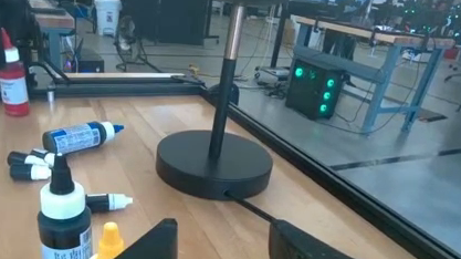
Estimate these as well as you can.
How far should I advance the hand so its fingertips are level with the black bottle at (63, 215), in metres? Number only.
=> 0.107
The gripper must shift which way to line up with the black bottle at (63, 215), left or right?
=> left
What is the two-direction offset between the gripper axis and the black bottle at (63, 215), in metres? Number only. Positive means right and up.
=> (-0.088, -0.043)
